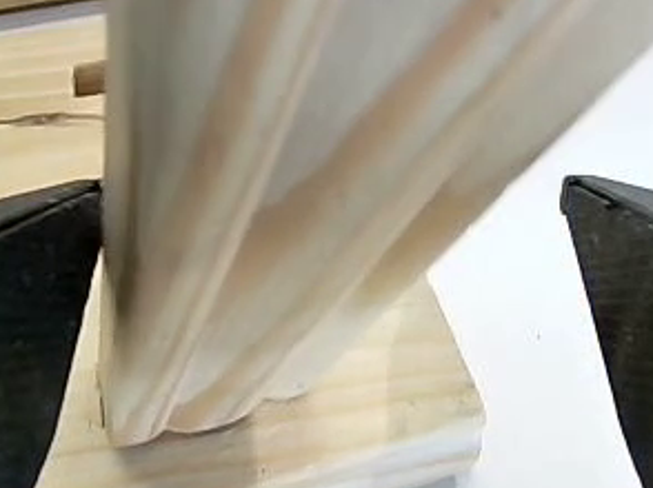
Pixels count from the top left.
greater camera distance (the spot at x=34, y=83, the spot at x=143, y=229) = spot at x=34, y=83
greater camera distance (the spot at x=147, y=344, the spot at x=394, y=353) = spot at x=394, y=353
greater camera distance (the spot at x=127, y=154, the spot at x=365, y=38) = spot at x=127, y=154
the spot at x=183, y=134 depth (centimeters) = 7.1
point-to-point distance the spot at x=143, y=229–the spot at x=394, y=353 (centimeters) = 8.1
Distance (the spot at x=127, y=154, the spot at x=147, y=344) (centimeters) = 3.0
